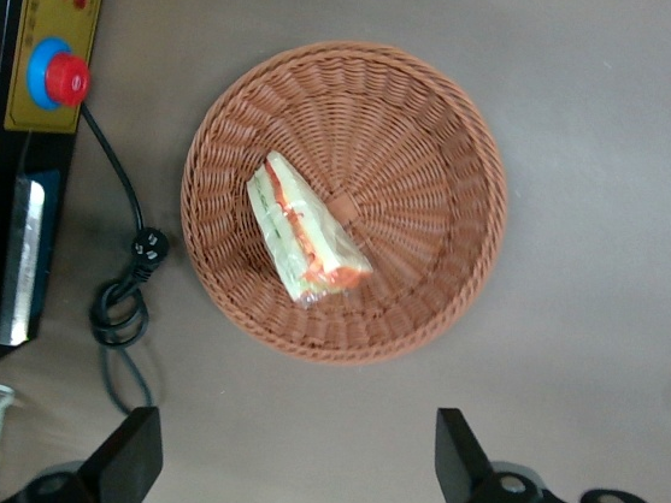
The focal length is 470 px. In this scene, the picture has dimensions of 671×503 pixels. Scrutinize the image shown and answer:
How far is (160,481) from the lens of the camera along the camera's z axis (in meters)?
0.56

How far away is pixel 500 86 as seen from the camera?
447mm

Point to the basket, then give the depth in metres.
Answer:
(454, 128), 0.418 metres

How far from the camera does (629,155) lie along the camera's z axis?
45.7cm

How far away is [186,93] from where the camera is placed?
0.46 m

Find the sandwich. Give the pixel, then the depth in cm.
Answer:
(304, 228), 38.2 cm

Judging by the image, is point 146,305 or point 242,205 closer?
point 242,205

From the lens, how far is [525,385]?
0.51 meters

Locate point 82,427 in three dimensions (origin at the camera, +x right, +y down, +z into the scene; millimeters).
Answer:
(-298, 208, 542)

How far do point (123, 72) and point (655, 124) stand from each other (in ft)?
1.70

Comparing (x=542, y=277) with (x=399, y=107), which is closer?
(x=399, y=107)

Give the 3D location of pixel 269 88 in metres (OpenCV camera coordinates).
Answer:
(-0.058, -0.143, 0.415)

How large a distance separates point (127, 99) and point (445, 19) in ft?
1.03

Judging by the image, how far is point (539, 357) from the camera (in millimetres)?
504

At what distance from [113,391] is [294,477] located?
0.763 ft

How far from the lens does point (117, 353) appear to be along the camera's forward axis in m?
0.52

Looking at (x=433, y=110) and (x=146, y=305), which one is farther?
(x=146, y=305)

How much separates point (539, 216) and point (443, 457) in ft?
1.29

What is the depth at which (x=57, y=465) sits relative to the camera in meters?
0.55
